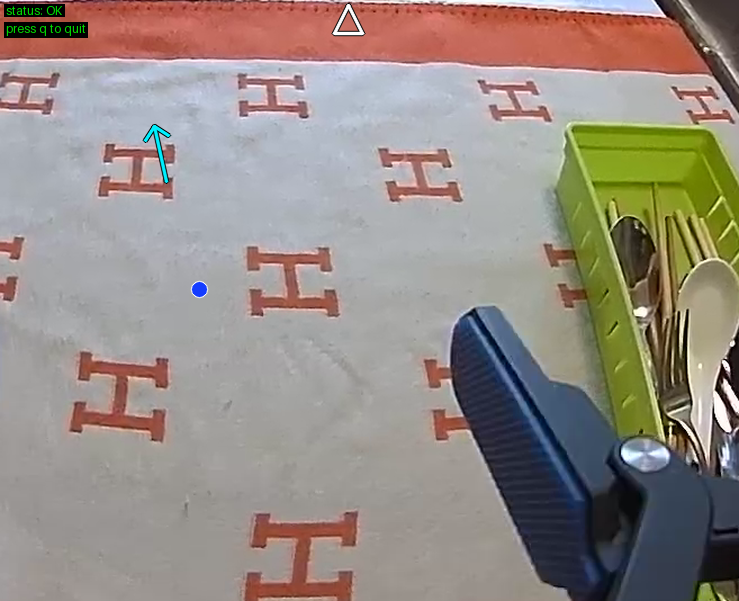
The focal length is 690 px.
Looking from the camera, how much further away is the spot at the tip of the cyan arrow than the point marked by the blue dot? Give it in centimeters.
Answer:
5.6
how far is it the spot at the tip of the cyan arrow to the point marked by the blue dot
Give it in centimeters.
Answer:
12.8
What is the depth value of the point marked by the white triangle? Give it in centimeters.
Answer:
50.4
